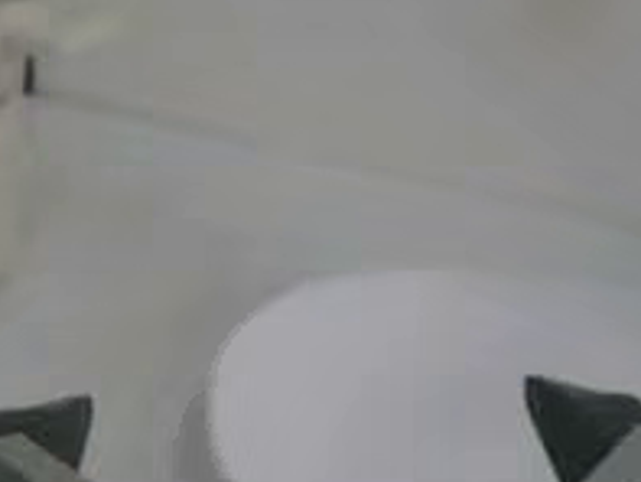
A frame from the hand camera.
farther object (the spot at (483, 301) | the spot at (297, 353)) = spot at (483, 301)
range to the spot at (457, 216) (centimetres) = 69.6
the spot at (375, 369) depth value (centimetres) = 46.2
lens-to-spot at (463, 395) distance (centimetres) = 46.5
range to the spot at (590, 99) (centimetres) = 72.8
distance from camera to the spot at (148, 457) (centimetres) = 38.9
